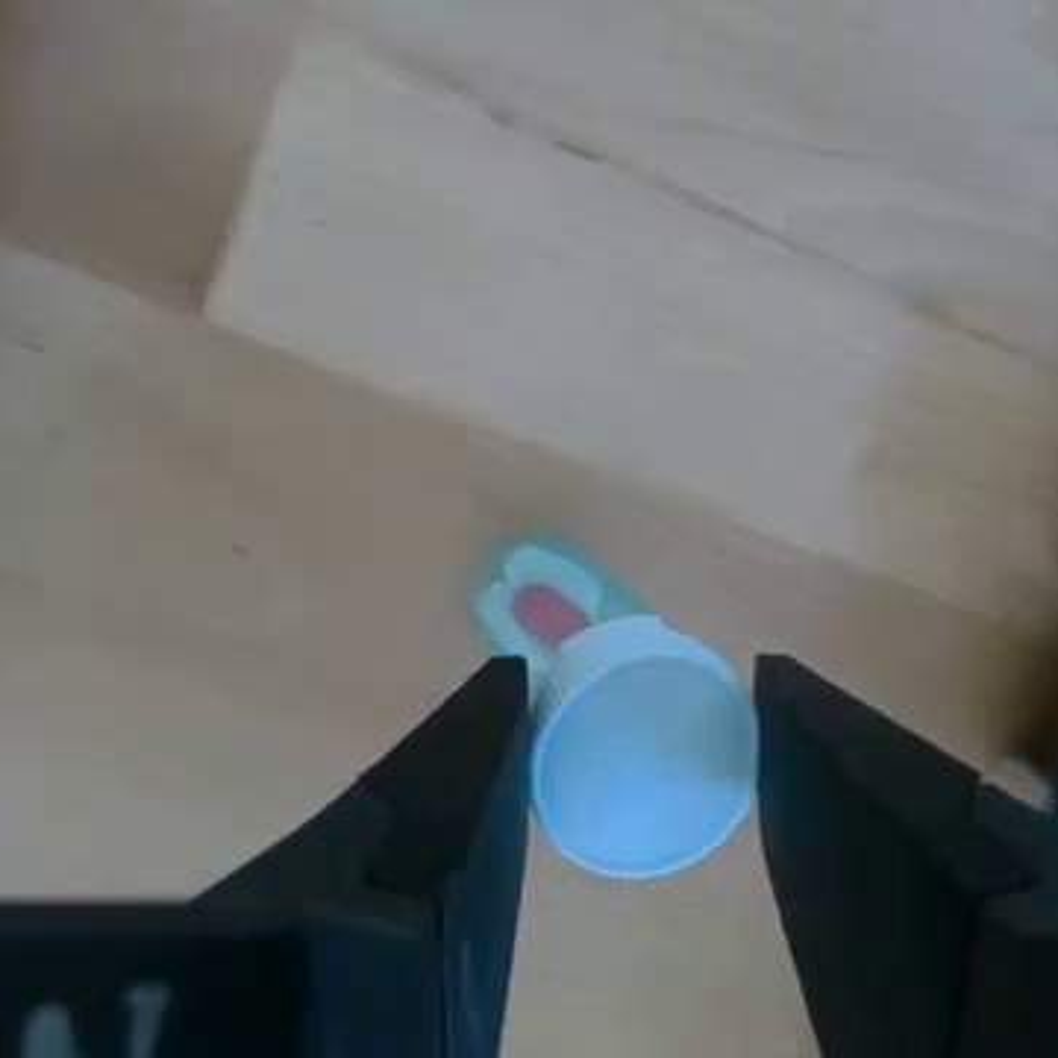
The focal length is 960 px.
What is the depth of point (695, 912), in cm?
18.9
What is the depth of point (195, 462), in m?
0.150
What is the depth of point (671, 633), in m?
0.104
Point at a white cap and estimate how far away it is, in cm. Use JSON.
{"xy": [642, 780], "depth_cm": 10.3}
